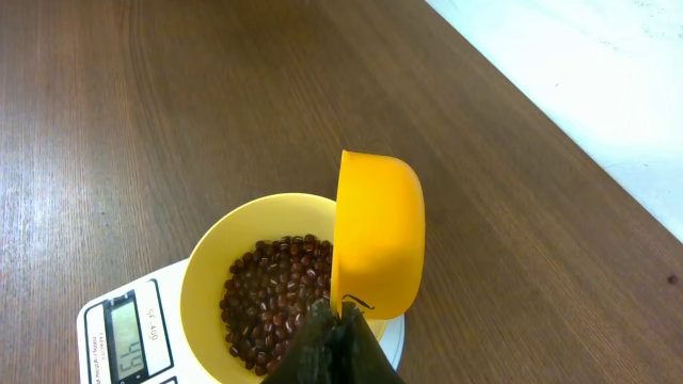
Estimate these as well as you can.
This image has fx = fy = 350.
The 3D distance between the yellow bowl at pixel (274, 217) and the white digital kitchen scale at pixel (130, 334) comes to 133 mm.
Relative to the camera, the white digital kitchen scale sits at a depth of 242 mm.
